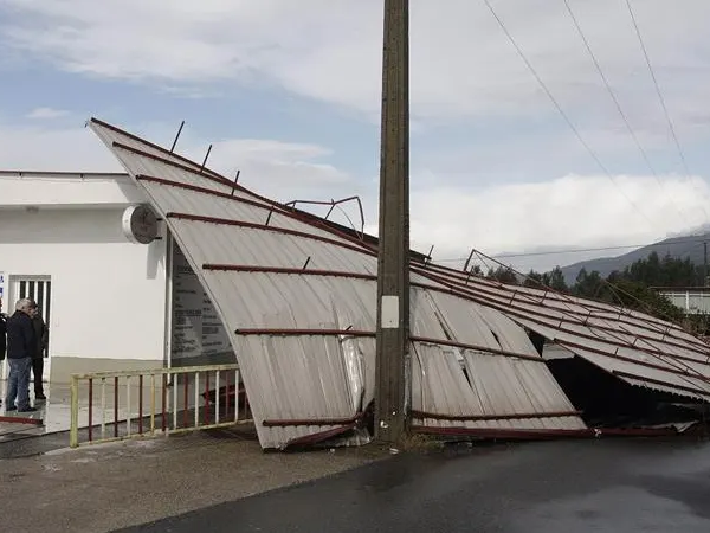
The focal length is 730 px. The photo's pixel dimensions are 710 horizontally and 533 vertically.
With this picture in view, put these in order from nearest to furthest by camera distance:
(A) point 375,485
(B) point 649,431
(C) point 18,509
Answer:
(C) point 18,509 < (A) point 375,485 < (B) point 649,431

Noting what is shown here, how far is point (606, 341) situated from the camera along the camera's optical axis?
13208 mm

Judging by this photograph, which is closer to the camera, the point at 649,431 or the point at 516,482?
the point at 516,482

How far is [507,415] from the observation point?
10509 mm

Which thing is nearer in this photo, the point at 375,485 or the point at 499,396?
the point at 375,485

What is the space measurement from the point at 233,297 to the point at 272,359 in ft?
3.37

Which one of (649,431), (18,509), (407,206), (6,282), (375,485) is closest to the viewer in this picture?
(18,509)

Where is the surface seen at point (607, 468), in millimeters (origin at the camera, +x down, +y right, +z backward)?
(2422, 3032, -8858)

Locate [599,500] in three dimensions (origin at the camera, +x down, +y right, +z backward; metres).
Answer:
(2.31, 2.42, -7.30)

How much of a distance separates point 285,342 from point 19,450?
3480 mm

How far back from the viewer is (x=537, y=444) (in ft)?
33.7

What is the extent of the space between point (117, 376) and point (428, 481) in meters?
4.03

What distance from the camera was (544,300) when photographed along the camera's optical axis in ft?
60.9

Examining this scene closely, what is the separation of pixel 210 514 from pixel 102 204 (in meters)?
8.77

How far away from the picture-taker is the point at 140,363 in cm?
1355

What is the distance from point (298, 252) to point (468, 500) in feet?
18.7

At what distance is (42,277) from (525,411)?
32.0ft

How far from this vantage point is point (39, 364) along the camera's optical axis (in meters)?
12.0

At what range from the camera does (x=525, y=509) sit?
6.86 meters

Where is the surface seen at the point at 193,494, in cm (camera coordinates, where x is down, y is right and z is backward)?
(220, -156, -707)

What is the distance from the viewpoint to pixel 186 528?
6.00m

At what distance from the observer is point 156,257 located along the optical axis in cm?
1373

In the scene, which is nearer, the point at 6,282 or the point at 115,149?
the point at 115,149
